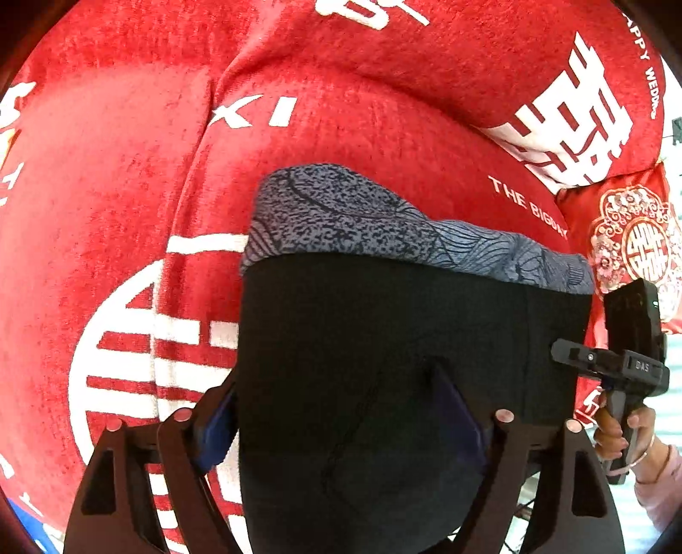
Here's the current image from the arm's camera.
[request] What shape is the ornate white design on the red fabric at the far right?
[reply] Round
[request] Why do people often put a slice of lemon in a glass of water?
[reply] It gives the water a fresh, slightly tangy flavor.
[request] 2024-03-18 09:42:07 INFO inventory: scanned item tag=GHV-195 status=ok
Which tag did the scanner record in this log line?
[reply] GHV-195
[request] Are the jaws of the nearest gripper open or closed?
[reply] They look open
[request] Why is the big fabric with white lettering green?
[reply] It's actually red, not green.
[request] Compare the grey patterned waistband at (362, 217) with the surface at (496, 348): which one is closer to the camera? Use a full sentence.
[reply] Measured from the camera, the closer of the grey patterned waistband at (362, 217) and the surface at (496, 348) is the grey patterned waistband at (362, 217).
